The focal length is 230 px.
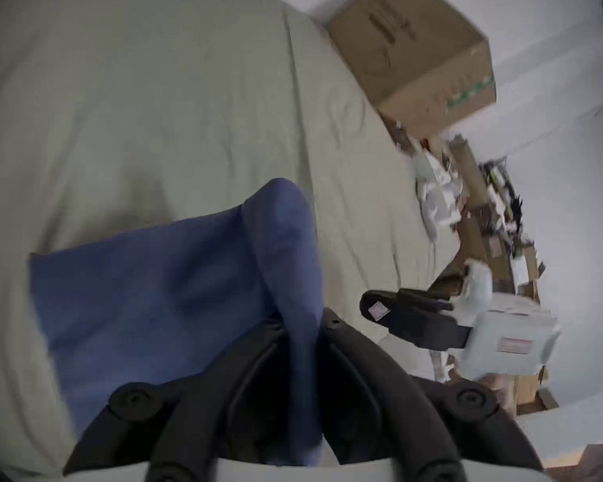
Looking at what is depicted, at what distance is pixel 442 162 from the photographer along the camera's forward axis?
3.490 ft

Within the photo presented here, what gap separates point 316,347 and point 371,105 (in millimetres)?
799

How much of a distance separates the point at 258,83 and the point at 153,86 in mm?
181

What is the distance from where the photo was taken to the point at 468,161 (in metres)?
1.29

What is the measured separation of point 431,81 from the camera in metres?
0.54

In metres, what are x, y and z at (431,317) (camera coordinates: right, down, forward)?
(0.124, 0.077, 0.191)

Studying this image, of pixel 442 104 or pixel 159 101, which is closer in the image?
pixel 159 101

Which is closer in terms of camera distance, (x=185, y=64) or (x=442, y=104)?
(x=185, y=64)

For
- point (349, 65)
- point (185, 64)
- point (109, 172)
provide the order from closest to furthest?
1. point (109, 172)
2. point (185, 64)
3. point (349, 65)

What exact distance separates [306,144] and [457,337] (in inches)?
13.22

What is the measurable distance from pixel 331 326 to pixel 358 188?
357 mm

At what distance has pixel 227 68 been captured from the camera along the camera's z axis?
275 mm

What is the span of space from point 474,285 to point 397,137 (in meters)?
0.72

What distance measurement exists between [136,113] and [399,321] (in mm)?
359

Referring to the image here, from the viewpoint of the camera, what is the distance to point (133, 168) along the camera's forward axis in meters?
0.17

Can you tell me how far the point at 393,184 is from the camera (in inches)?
21.18

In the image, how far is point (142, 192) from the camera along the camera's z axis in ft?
0.56

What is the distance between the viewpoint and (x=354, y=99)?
0.57m

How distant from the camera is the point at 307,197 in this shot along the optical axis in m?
0.31

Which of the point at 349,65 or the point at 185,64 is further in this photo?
the point at 349,65

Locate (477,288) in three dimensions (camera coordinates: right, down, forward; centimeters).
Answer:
(17.4, 5.2, 17.9)

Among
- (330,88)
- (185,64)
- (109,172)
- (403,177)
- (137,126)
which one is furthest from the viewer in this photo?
(403,177)

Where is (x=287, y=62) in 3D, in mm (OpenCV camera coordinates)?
(-33, -391, 394)
